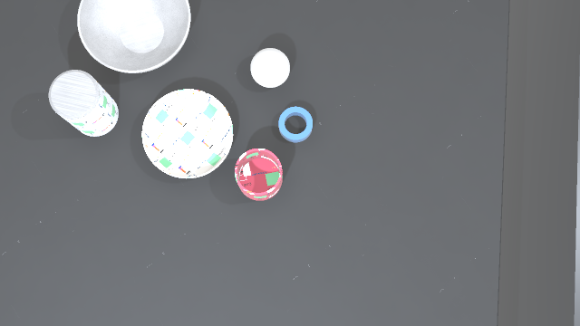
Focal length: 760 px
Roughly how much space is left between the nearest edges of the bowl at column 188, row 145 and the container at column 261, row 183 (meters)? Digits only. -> 0.02
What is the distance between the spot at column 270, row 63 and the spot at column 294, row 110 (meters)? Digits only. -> 0.08
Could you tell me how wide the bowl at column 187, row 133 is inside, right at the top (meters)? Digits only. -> 0.12
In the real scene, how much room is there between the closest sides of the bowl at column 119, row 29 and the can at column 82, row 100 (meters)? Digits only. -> 0.03
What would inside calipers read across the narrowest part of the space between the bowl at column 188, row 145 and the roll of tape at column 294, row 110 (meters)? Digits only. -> 0.07
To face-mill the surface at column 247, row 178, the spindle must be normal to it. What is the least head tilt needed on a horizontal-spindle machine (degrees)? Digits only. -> 90
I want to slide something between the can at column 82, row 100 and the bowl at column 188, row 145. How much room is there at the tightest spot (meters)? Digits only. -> 0.04
